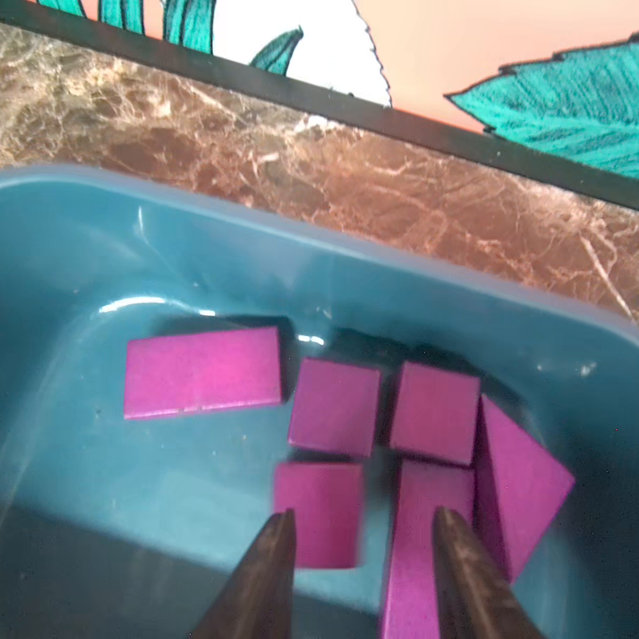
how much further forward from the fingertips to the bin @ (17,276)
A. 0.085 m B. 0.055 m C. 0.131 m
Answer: B
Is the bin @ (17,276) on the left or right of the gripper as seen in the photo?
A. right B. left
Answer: B
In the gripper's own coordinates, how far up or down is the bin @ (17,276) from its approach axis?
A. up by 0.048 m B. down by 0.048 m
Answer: A
